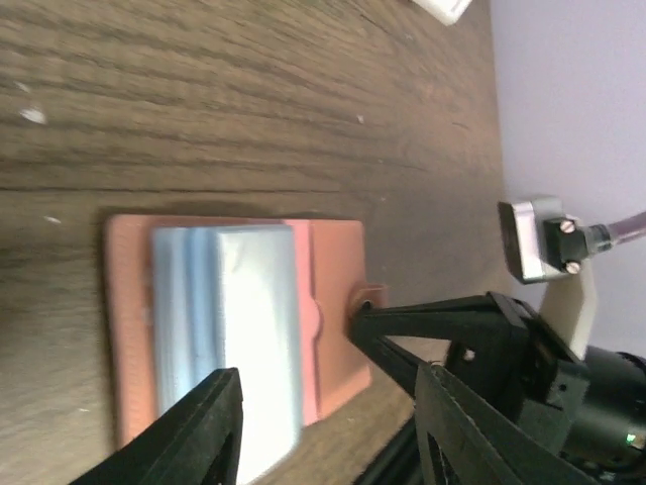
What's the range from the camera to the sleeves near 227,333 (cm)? 15 cm.
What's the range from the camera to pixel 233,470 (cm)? 9 cm.
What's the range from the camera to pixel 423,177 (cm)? 35 cm.
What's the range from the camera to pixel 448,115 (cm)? 42 cm.
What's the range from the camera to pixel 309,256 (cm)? 21 cm.
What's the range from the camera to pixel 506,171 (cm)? 66 cm.
